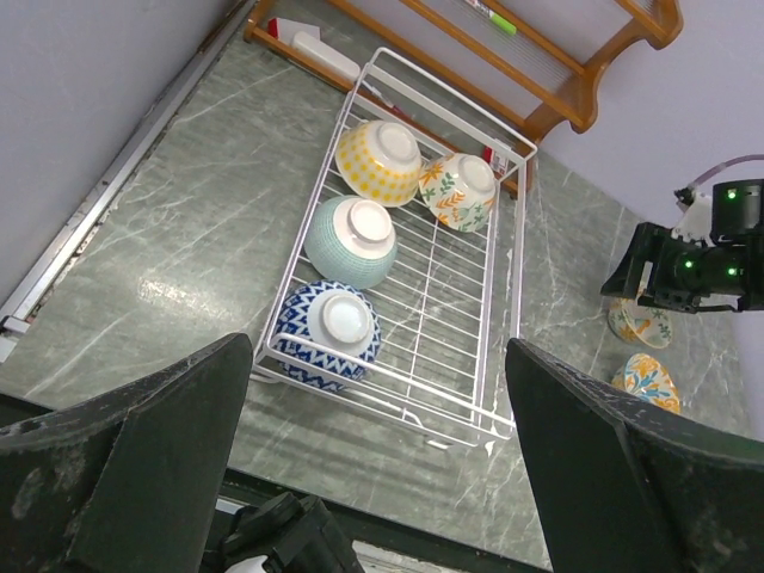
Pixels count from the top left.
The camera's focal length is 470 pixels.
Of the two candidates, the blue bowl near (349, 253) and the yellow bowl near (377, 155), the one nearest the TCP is the blue bowl.
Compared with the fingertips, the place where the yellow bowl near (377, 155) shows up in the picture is higher.
